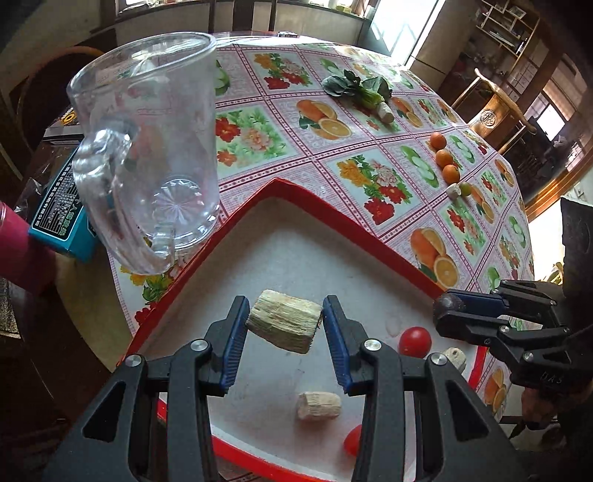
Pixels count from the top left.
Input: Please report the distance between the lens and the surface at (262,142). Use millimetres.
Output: 251 millimetres.
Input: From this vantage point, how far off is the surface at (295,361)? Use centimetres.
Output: 16.0 centimetres.
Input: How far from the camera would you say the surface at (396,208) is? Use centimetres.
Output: 25.1 centimetres.
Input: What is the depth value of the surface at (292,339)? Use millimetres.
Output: 104 millimetres.
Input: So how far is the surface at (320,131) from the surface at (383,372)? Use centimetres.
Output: 29.4 centimetres.
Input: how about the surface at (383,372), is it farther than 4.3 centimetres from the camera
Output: Yes.
